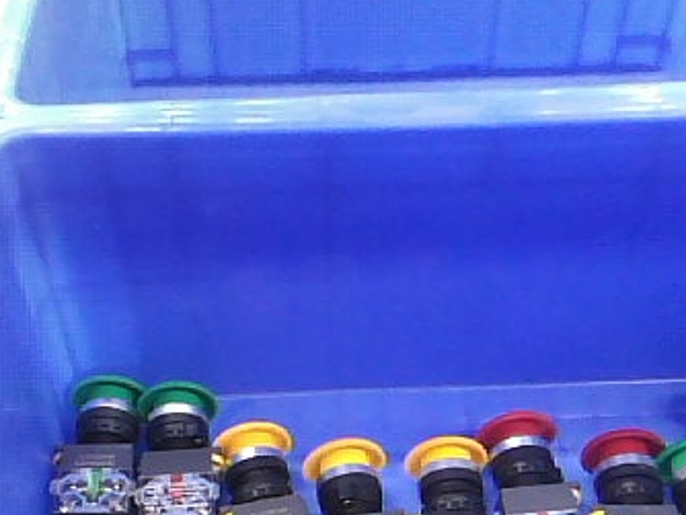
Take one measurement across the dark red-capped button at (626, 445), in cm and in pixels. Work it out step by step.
Real size ≈ 3.4 cm
Edge pixels: (582, 457), (657, 437)
Size in pixels = √((657 - 582)² + (457 - 437)²) = 78 px
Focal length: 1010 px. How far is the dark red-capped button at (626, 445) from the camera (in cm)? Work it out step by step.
Depth = focal length · real size / size in pixels = 1010 · 3.4 / 78 = 44.0 cm
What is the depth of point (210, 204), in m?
0.426
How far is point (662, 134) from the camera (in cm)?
41.6
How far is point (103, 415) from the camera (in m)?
0.464
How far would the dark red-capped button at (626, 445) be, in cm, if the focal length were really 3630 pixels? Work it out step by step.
Depth = focal length · real size / size in pixels = 3630 · 3.4 / 78 = 158.2 cm
